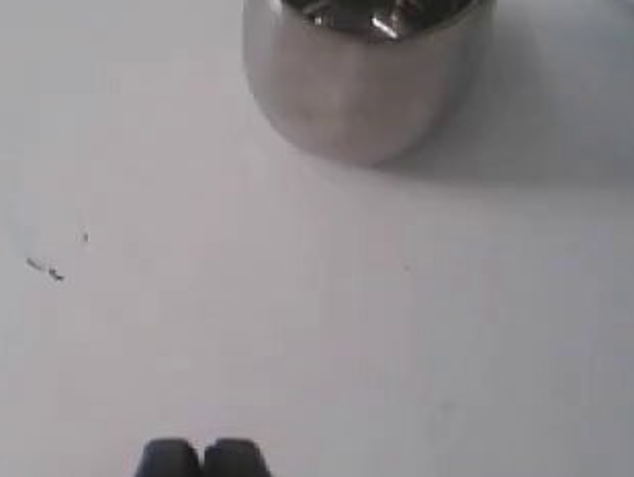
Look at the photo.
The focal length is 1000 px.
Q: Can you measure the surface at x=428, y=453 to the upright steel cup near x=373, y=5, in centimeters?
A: The distance separating the surface at x=428, y=453 and the upright steel cup near x=373, y=5 is roughly 14.4 cm.
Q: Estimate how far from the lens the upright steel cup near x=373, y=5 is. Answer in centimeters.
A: Measured from the camera, the upright steel cup near x=373, y=5 is 33.4 cm away.
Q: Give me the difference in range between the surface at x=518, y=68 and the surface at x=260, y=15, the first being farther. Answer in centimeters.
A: Depth-wise, the surface at x=518, y=68 exceeds the surface at x=260, y=15 by 8.1 cm.
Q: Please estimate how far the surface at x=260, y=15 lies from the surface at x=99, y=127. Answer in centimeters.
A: Taking depth into account, the surface at x=260, y=15 and the surface at x=99, y=127 are 8.5 cm apart.
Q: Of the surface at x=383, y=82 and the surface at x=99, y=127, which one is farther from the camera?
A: Ranking the surface at x=99, y=127 and the surface at x=383, y=82 by depth, the farther comes out as the surface at x=99, y=127.
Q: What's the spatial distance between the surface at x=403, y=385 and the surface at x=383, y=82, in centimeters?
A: The real-world distance between the surface at x=403, y=385 and the surface at x=383, y=82 is approximately 8.9 cm.
